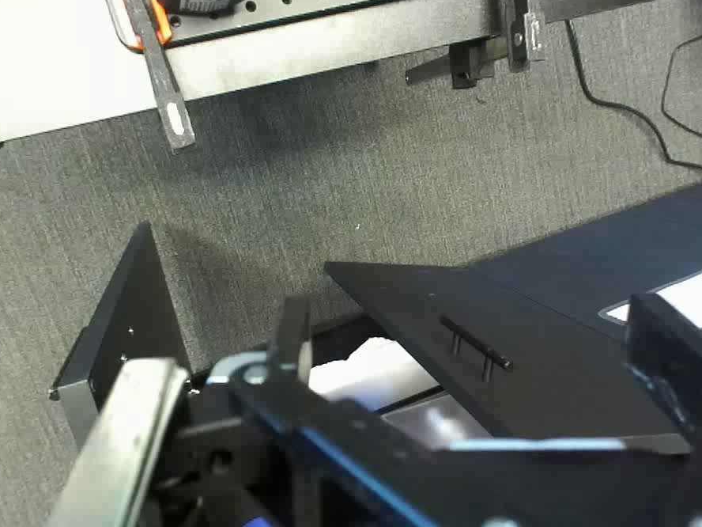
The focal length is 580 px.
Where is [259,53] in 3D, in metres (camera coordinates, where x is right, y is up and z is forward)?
(-0.069, 0.159, 0.441)

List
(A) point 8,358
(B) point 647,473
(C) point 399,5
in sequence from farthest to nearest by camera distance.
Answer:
(A) point 8,358 > (C) point 399,5 > (B) point 647,473

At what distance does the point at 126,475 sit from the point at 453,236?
1.288 metres

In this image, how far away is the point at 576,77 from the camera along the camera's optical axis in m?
1.357

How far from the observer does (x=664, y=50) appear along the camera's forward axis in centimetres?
141.4

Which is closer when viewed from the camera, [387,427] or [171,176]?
[387,427]

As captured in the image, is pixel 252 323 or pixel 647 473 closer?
pixel 647 473

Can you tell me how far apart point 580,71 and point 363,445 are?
57.44 inches

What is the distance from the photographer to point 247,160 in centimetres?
118.2

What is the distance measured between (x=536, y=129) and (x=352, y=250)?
0.528 m

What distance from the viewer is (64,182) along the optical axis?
43.01 inches

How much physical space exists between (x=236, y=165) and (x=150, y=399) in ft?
3.660

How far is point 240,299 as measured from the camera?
123.0cm

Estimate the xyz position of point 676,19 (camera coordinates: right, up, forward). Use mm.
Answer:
(807, 606, 1408)

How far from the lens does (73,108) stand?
41.9cm

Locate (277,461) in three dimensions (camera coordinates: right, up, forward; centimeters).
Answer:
(-1.4, -3.8, 11.1)

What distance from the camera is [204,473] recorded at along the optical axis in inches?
4.53

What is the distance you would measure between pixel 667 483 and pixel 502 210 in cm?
132.7

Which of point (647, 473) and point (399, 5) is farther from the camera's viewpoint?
point (399, 5)

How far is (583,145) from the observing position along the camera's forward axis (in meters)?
1.399

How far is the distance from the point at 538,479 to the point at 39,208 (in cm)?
117.4

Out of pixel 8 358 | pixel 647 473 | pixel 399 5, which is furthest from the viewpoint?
pixel 8 358

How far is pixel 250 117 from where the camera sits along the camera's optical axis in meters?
1.170
